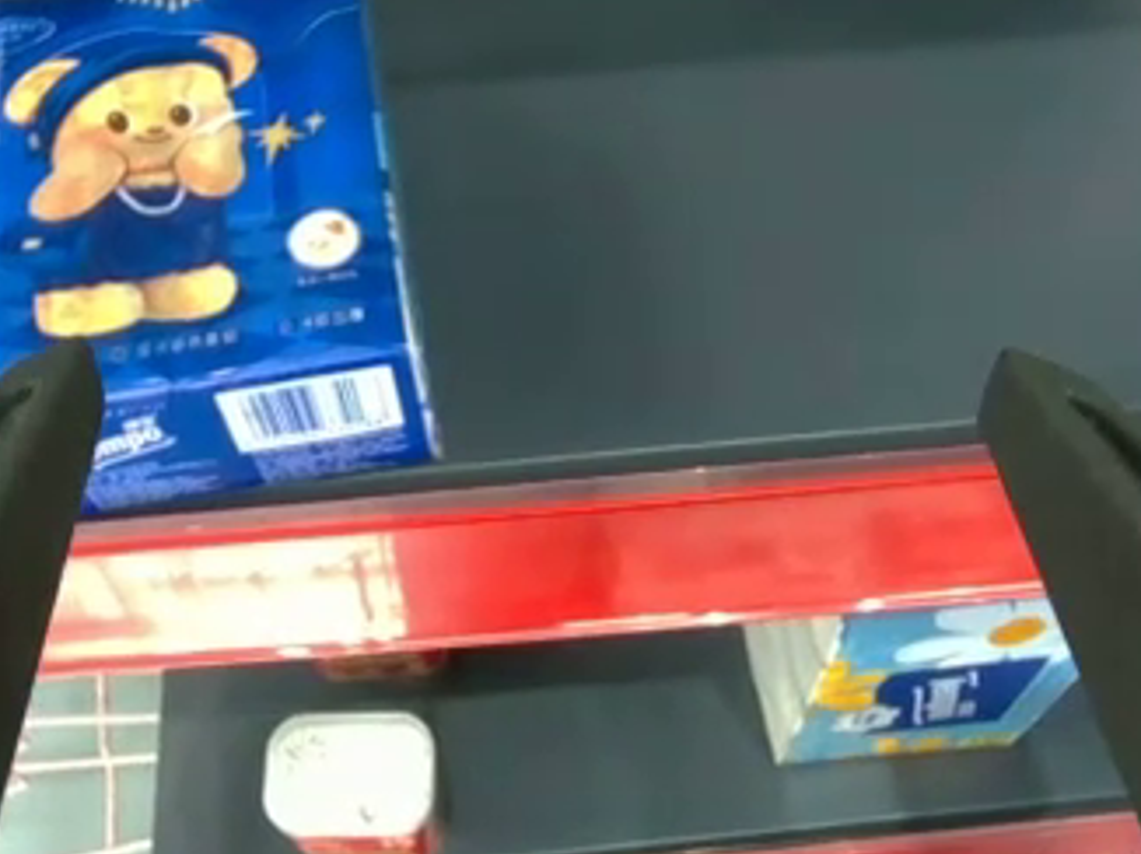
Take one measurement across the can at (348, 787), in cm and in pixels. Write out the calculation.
True size ≈ 8.7 cm
Edge pixels: (264, 787), (435, 787)
Size in pixels = 435 − 264 = 171 px
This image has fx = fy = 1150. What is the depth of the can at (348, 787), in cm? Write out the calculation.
Depth = focal length × true size ÷ size in pixels = 1150 × 8.7 ÷ 171 = 58.5 cm
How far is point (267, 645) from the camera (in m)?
0.311
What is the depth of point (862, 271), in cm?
31.0
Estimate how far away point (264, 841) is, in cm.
64.9
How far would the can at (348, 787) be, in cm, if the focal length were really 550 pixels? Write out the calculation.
Depth = focal length × true size ÷ size in pixels = 550 × 8.7 ÷ 171 = 28.0 cm
